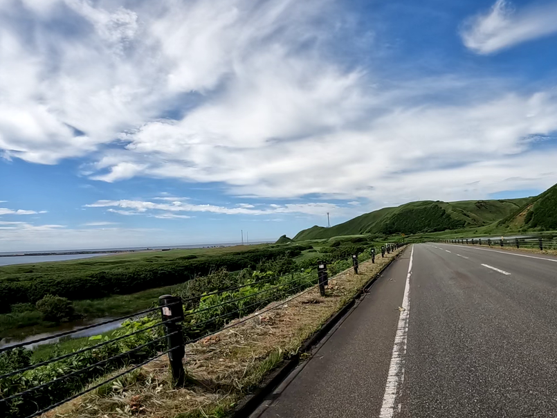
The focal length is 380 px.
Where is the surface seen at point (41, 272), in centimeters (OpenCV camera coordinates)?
(-3201, 883, 5648)

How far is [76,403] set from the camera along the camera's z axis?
15.0ft

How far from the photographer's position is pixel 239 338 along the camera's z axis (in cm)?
692

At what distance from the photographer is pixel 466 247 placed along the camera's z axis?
4748 centimetres

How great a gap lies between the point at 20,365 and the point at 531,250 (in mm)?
32305

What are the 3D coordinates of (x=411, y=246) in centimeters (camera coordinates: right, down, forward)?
(2804, 792, 7634)

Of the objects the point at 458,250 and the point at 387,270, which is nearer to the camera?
the point at 387,270

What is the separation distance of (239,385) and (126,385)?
1413 millimetres

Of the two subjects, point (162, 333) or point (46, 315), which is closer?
point (162, 333)

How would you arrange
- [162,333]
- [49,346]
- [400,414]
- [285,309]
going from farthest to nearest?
[49,346]
[285,309]
[162,333]
[400,414]

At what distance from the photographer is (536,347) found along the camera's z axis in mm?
4725

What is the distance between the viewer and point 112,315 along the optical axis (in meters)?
35.5

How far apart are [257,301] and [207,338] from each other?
404 centimetres

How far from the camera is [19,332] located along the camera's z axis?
95.9ft

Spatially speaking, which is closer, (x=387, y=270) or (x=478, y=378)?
(x=478, y=378)

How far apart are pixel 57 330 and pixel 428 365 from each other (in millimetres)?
32379

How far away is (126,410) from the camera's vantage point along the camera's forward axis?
4.18 m

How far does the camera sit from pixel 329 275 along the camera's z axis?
1928 cm

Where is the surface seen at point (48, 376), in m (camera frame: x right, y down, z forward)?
(-3.26, 2.41, 5.88)

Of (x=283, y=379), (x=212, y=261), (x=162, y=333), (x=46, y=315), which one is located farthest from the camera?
(x=212, y=261)

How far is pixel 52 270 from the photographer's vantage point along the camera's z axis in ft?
198

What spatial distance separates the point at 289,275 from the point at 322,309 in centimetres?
891

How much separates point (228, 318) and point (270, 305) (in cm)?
139
